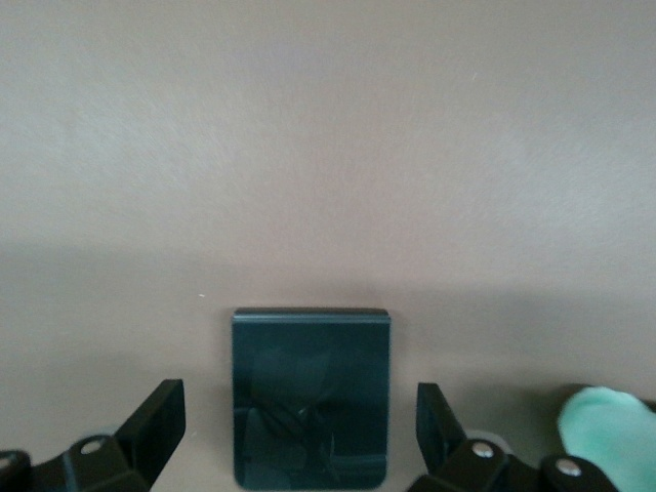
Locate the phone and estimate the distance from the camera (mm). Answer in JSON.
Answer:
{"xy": [310, 398], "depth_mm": 185}

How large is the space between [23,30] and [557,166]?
256mm

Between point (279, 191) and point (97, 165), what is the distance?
3.36 inches

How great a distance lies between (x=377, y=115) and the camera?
0.185 meters

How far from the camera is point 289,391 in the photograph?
0.607 ft

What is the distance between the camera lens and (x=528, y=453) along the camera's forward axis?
0.198m

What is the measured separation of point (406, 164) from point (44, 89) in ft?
0.561

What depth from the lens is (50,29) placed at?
0.179 meters

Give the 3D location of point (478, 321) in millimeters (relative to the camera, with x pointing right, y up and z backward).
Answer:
(72, -36, -193)

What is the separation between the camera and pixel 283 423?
0.186m

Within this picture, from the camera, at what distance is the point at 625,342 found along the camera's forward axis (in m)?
0.195

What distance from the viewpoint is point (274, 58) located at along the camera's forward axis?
0.599 ft

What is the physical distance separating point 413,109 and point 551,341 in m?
0.132

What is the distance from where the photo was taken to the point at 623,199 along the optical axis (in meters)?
0.191

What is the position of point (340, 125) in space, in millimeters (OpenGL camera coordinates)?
(5, 57, -185)
